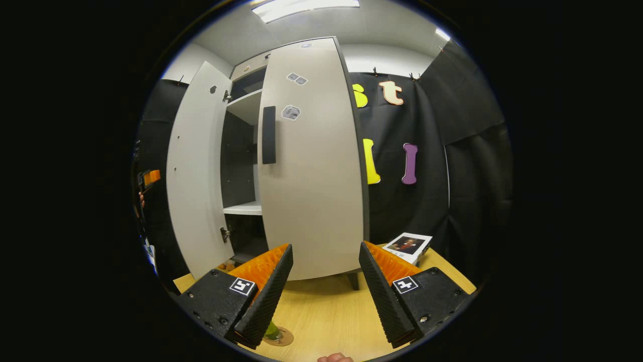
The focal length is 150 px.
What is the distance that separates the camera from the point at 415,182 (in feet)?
2.666

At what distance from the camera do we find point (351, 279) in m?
0.396

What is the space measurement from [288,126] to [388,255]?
1.067 ft

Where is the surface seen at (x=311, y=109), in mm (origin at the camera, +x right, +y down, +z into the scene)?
(-24, -222, 304)

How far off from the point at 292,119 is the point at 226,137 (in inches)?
17.89

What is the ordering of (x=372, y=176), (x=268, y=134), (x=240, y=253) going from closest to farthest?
1. (x=268, y=134)
2. (x=240, y=253)
3. (x=372, y=176)

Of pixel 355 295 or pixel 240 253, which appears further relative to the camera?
pixel 240 253

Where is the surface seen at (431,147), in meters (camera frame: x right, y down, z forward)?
(0.744, -0.355, 0.770)

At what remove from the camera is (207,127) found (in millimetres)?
400

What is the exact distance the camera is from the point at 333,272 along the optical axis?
0.333 meters

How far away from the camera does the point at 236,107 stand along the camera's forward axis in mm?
479

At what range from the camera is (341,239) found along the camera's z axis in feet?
1.088

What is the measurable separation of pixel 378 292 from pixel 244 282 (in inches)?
3.58

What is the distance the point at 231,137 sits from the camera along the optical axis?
576 millimetres

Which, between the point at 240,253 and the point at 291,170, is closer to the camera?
the point at 291,170

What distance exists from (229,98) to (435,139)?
128.0 cm

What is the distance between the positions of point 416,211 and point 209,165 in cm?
115.5

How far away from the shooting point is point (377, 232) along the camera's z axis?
865 mm

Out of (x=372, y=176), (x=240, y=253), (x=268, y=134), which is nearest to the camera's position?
(x=268, y=134)

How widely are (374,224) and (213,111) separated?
3.545 ft

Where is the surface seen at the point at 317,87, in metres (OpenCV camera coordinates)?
(-0.011, -0.314, 0.298)

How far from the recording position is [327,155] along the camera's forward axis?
12.51 inches
